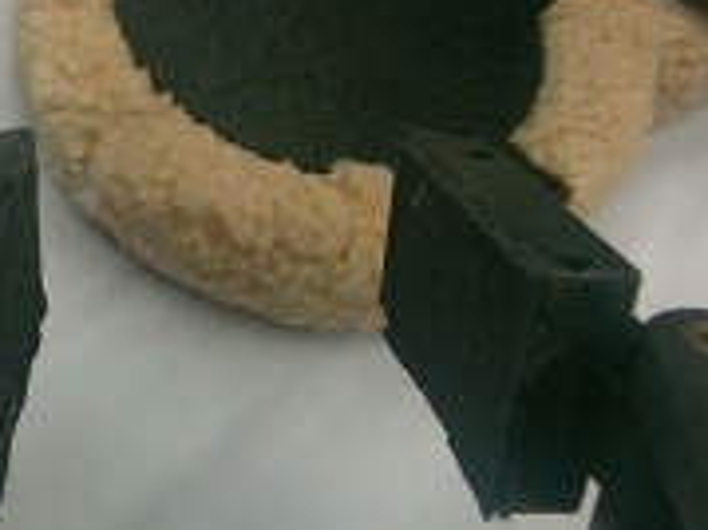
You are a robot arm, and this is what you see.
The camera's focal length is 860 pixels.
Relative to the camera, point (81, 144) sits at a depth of 15.0 centimetres.
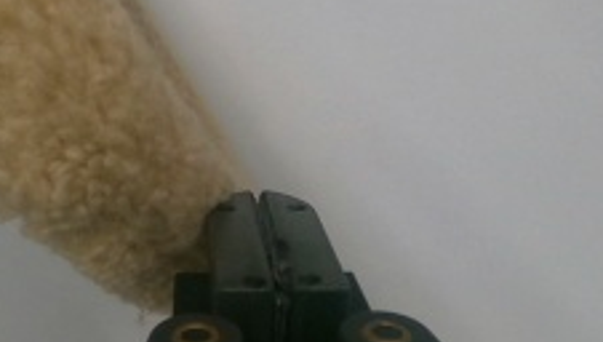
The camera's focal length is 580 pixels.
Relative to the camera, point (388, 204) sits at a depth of 19.6 centimetres.
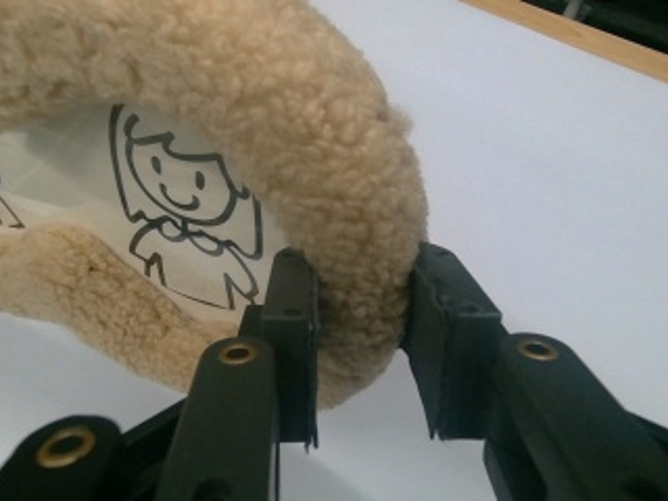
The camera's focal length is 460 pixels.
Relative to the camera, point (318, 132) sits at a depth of 8.0 centimetres.
